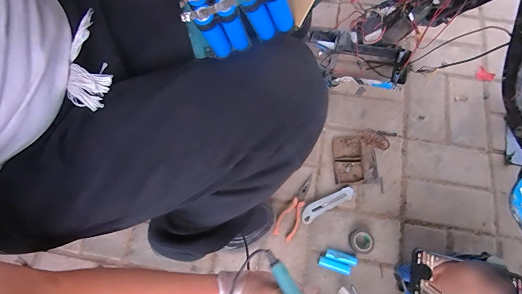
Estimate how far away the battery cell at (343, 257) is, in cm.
59.8
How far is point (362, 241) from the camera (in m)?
0.584
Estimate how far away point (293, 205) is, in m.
0.626
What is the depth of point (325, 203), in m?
0.631
